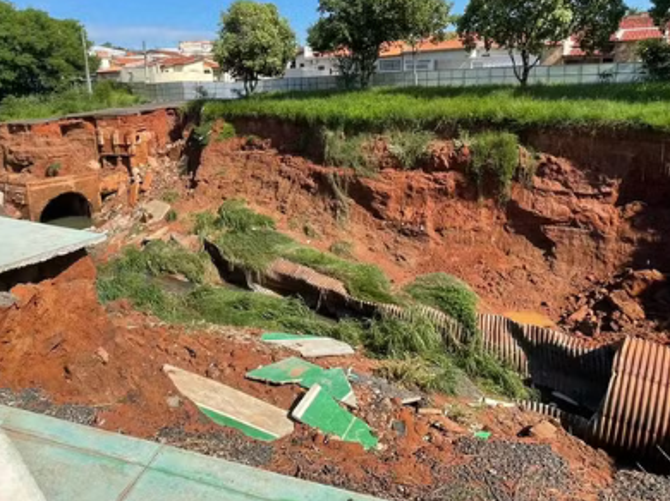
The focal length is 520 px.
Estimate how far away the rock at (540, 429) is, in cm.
555.9
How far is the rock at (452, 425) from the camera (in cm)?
536.3
